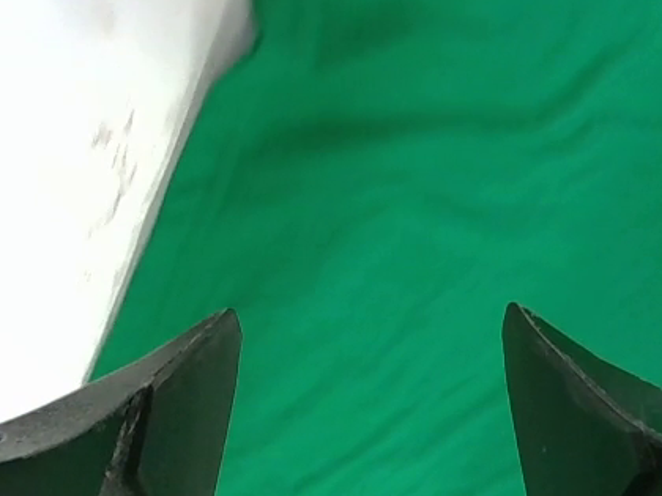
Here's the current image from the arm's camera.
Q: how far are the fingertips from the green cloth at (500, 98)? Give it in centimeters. 17.9 cm.
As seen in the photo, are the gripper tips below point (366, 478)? No.
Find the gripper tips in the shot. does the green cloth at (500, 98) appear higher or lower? Higher.
